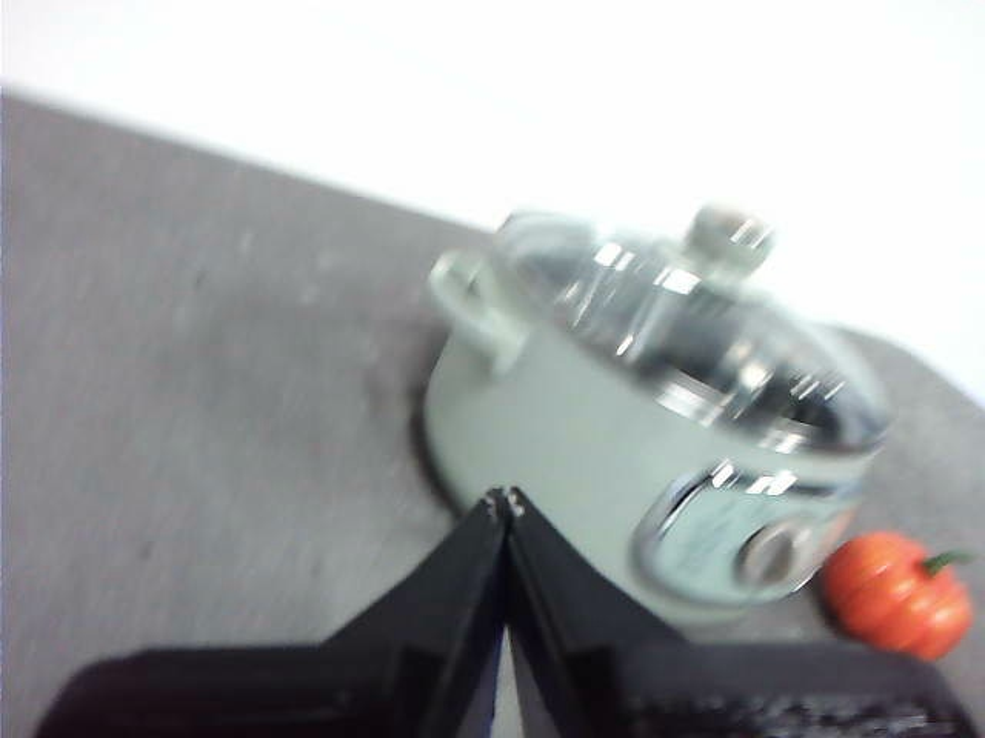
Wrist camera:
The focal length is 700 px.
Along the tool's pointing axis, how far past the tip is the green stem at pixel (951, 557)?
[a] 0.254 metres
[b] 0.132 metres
a
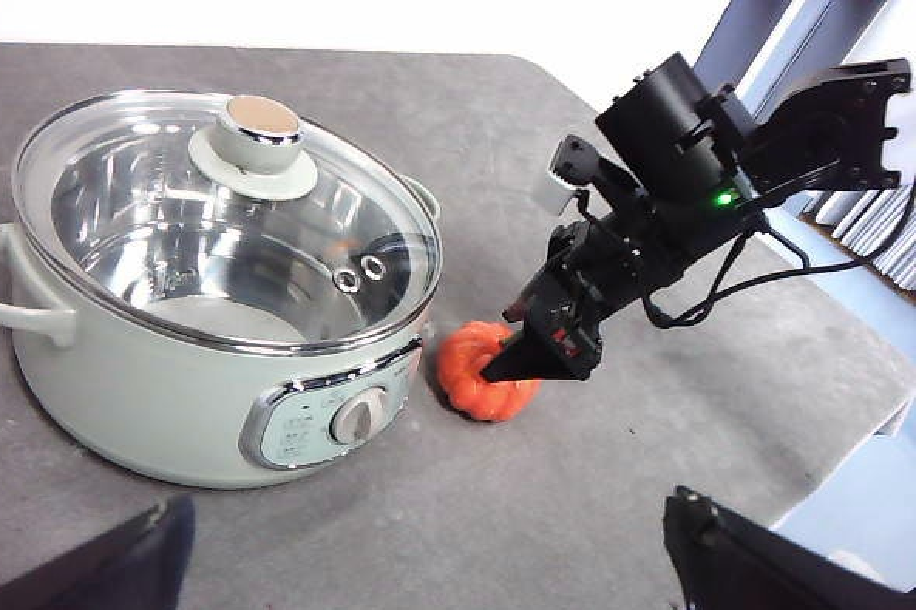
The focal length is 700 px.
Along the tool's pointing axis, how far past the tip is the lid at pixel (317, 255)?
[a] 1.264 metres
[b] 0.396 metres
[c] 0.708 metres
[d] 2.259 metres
b
